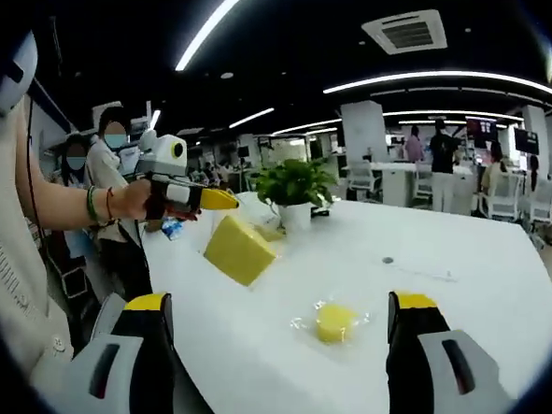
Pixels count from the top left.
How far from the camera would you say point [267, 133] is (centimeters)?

around 580.0 centimeters

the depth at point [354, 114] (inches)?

around 192.3 inches

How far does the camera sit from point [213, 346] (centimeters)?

around 32.3 centimeters

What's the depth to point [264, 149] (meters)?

around 5.819 meters

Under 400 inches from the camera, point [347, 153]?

yes

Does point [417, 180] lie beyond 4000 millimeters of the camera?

no

